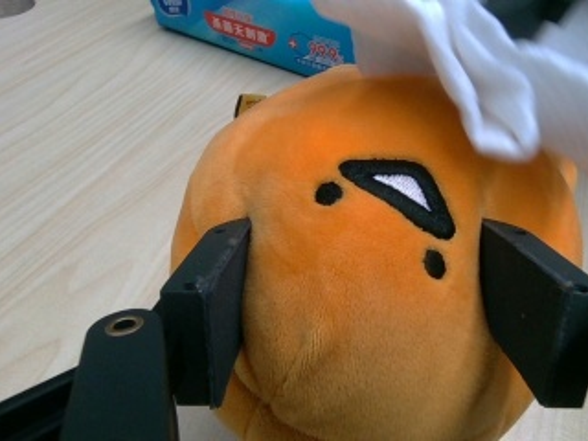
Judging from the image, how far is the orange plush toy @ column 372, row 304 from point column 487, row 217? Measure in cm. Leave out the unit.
3.5
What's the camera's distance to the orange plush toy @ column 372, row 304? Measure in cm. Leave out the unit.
7.8
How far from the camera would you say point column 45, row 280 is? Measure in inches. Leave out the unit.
7.3
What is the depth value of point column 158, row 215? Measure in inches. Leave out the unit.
8.2
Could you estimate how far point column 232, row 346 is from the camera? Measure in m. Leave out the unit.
0.080
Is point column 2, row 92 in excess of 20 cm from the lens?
yes
